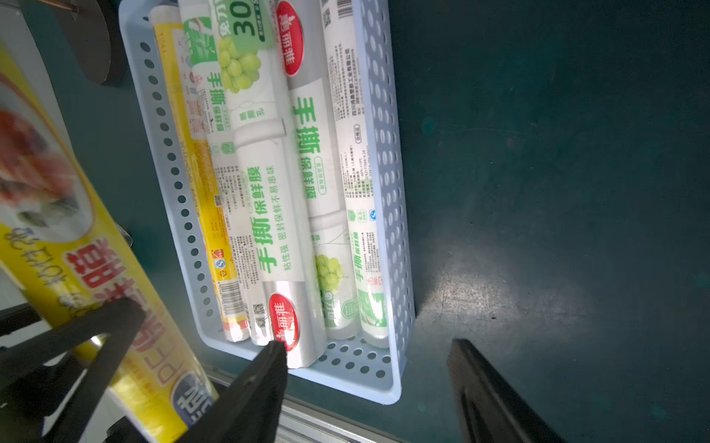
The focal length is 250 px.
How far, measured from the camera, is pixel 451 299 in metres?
0.244

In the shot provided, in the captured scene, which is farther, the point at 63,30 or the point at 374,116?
the point at 63,30

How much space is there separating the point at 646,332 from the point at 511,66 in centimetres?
21.2

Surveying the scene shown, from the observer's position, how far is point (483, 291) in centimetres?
23.0

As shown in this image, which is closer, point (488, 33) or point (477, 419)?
point (477, 419)

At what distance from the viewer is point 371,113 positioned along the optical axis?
0.509 feet

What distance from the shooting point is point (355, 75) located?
0.622 ft

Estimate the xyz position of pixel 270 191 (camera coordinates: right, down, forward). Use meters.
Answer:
(-0.068, -0.020, 0.197)

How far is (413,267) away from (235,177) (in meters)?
0.189

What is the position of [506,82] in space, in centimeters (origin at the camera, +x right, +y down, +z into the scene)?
(11.5, -9.8, 19.2)

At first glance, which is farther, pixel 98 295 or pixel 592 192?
pixel 592 192

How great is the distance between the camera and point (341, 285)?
242 millimetres

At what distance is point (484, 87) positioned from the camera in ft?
0.652

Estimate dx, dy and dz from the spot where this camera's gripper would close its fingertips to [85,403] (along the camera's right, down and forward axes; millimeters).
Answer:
(-125, 25, 15)

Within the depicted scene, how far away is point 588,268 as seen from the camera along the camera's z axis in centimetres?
19.3

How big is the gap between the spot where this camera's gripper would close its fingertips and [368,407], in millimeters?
285

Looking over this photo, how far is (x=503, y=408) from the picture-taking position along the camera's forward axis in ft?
0.221

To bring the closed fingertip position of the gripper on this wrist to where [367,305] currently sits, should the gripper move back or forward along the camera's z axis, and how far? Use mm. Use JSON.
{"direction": "forward", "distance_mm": 132}

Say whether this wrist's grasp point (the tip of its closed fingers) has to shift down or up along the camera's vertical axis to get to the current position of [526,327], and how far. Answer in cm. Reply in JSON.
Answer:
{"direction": "down", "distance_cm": 4.0}

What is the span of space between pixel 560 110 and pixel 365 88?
0.146 meters

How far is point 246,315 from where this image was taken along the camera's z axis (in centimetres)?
25.4

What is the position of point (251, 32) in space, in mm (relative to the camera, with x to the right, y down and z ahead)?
(-76, -125, 180)

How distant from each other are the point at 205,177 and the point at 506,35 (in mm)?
282

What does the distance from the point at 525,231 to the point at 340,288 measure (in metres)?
0.169

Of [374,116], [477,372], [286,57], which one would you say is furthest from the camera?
[286,57]

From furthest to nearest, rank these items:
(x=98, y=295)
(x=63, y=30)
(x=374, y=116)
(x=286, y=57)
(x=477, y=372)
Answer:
(x=63, y=30) > (x=286, y=57) > (x=374, y=116) > (x=98, y=295) > (x=477, y=372)

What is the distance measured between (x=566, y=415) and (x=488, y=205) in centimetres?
18.9
